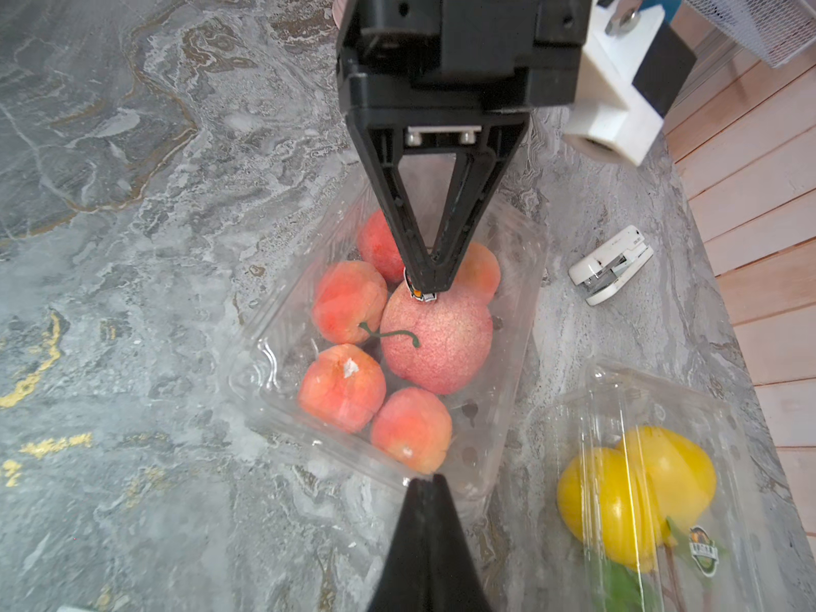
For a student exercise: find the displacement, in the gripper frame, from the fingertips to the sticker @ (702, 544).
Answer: right 5.9 in / down 4.2 in / forward 2.0 in
